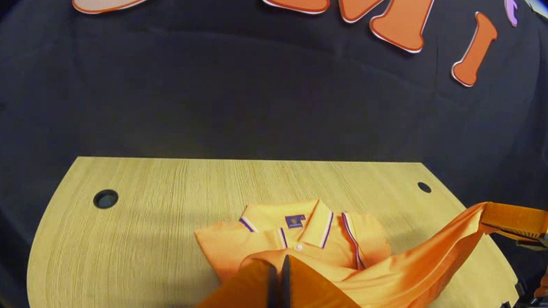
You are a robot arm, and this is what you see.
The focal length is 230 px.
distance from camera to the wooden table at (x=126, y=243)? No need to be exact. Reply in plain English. Somewhere near 281 millimetres.
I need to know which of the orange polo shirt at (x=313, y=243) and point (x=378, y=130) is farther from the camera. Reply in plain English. That's point (x=378, y=130).
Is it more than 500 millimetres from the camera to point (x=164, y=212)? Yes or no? no
